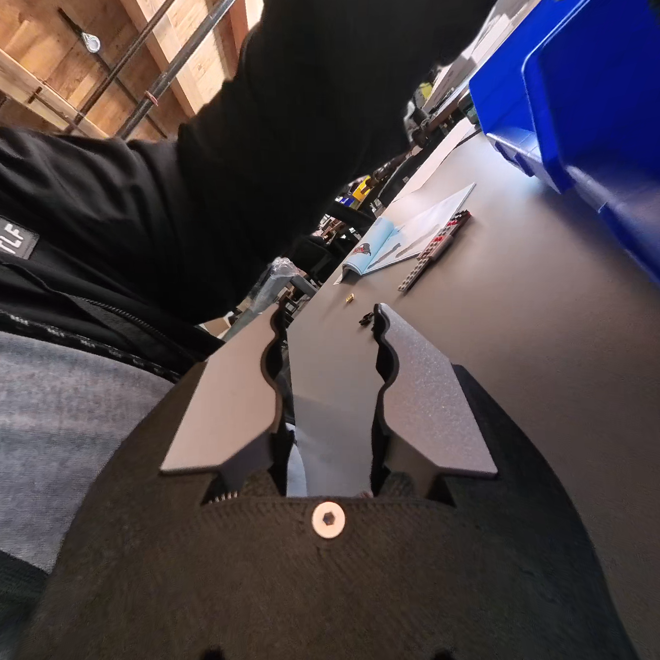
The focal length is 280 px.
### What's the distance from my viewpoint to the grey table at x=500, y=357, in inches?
roughly 6.6 in

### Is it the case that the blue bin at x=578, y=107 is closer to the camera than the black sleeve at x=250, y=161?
yes

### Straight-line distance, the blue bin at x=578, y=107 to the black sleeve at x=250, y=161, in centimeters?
roughly 20.5 cm

